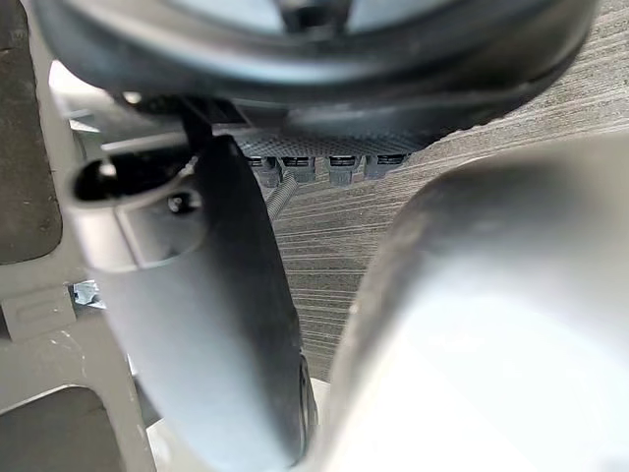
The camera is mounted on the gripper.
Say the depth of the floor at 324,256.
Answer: around 85.1 centimeters
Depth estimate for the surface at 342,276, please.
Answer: around 82.7 centimeters
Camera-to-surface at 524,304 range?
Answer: around 8.0 centimeters
